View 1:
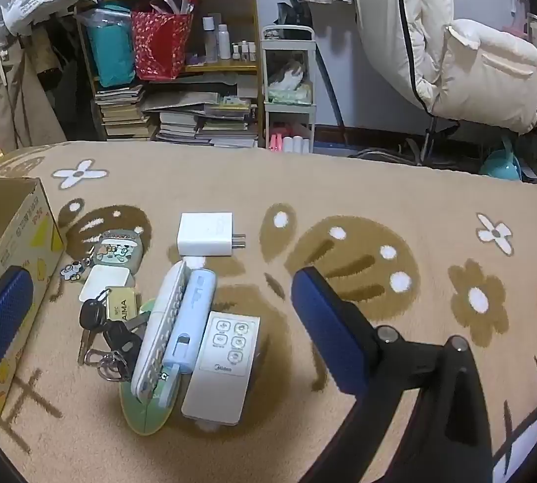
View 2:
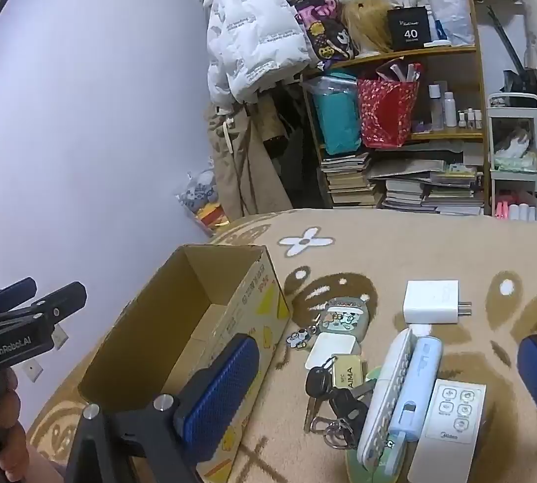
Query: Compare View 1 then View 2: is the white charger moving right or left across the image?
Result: right
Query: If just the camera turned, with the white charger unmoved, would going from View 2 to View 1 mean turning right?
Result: yes
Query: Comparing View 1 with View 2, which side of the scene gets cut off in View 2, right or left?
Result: right
